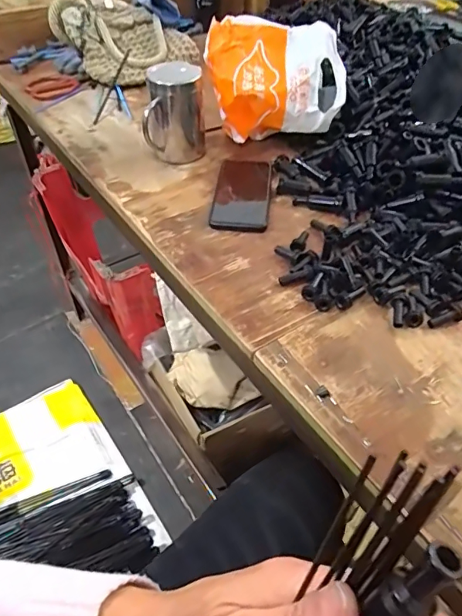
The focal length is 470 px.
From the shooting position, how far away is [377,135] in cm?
66.2

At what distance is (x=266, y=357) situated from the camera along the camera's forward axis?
45.7 centimetres

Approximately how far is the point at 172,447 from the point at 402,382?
32.97 inches

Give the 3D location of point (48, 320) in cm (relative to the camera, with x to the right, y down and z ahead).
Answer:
(-55.0, 3.6, 141.8)

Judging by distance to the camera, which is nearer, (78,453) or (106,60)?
(106,60)

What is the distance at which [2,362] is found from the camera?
4.360ft

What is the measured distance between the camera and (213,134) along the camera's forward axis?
0.763 metres

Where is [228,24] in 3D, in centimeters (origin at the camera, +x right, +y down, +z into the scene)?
(-0.4, -39.5, 65.4)

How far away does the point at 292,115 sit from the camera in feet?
2.167

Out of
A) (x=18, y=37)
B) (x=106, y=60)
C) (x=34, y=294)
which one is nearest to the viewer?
(x=106, y=60)

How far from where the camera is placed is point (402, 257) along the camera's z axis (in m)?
0.545

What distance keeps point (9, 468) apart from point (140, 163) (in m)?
0.816

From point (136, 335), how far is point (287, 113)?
2.315 feet

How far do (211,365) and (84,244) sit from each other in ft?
1.866

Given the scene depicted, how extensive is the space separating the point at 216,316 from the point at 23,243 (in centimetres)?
138.4

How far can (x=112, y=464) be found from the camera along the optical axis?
3.683ft

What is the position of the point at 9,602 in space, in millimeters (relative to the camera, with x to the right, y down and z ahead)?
(-120, 159, 253)

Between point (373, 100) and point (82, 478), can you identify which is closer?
point (373, 100)

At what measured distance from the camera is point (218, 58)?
658mm

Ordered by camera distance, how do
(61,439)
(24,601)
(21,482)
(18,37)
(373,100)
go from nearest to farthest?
1. (24,601)
2. (373,100)
3. (18,37)
4. (21,482)
5. (61,439)

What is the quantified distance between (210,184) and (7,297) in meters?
1.112

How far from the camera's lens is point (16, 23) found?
3.010ft
